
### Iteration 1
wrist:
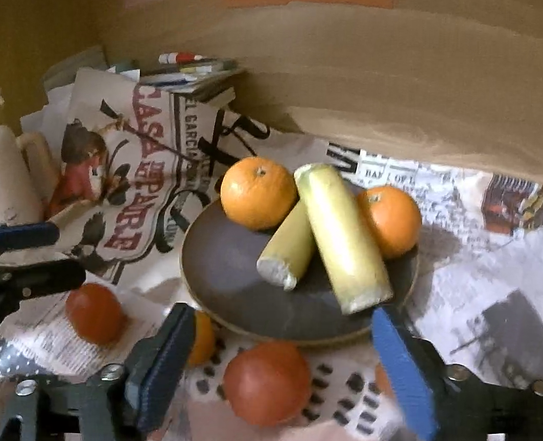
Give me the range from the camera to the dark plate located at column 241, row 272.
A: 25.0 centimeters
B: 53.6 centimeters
A

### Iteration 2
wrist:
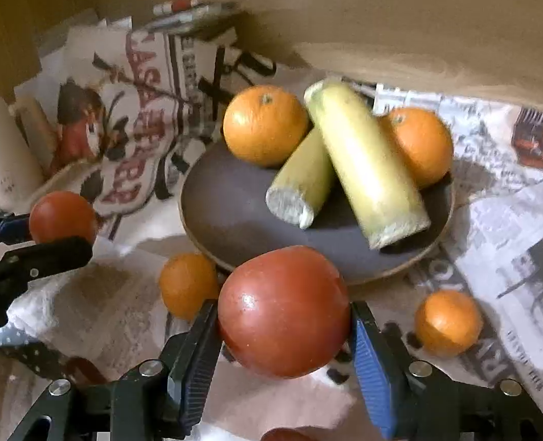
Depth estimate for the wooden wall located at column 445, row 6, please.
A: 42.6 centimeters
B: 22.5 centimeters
B
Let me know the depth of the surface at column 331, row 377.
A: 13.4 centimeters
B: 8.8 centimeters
A
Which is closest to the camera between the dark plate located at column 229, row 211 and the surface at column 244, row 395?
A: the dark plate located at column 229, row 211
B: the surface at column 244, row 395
B
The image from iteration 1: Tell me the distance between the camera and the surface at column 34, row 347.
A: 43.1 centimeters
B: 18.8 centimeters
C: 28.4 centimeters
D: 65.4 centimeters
B
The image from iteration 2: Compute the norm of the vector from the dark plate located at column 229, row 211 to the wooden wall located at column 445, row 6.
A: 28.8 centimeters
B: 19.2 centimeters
A

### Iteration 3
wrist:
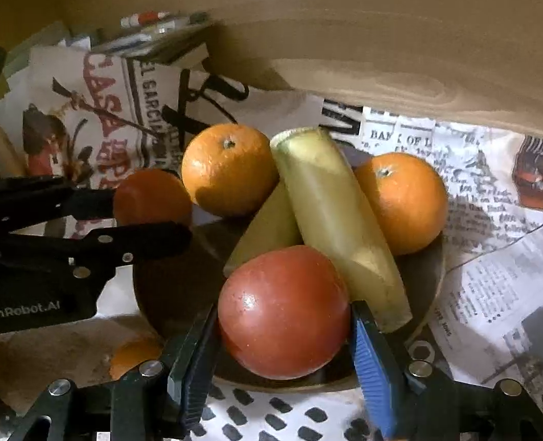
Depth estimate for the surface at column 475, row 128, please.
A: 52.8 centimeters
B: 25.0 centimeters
B
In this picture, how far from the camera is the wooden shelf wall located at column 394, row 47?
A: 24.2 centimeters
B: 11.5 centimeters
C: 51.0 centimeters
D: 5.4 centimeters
A

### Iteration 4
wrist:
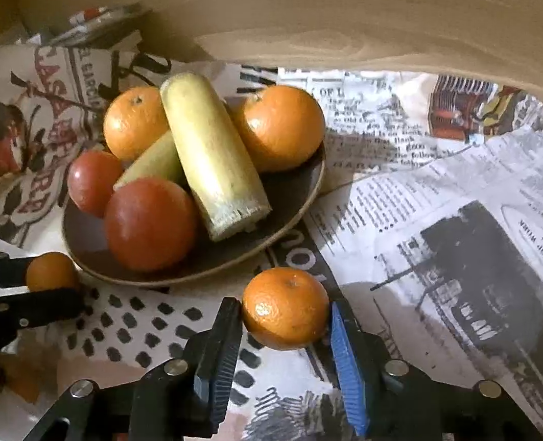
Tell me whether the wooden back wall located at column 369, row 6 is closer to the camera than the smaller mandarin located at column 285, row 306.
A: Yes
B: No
B
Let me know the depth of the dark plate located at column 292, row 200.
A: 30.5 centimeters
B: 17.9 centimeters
B
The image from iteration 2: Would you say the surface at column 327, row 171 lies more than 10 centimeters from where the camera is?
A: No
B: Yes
B
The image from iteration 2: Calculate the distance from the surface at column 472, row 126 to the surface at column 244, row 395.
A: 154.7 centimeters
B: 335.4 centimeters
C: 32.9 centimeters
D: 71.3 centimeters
C
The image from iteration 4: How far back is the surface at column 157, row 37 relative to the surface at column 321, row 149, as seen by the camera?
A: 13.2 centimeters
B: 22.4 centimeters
A
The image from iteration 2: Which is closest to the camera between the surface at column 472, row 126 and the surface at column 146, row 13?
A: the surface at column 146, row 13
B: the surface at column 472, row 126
B
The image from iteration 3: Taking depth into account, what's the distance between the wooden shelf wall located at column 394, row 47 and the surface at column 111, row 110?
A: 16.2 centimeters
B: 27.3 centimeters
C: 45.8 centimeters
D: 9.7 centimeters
B
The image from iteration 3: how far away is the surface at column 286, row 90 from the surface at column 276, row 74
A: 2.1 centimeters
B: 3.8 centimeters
A
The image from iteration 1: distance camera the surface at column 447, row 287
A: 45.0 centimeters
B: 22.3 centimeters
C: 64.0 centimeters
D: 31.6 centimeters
B
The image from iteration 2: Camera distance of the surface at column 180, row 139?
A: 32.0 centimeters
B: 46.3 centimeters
A
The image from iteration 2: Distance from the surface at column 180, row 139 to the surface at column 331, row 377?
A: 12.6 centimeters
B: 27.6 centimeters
B
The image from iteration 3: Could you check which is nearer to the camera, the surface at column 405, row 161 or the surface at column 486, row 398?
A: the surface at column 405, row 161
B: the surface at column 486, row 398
B
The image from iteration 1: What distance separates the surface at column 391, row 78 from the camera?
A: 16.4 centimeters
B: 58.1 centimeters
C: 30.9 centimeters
C
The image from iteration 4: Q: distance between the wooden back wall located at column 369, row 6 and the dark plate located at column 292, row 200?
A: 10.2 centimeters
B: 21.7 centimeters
B
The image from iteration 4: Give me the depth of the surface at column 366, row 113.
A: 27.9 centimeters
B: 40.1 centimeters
A
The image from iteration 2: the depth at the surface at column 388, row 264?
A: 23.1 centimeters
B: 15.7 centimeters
B
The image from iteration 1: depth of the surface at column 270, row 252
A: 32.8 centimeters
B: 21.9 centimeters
B
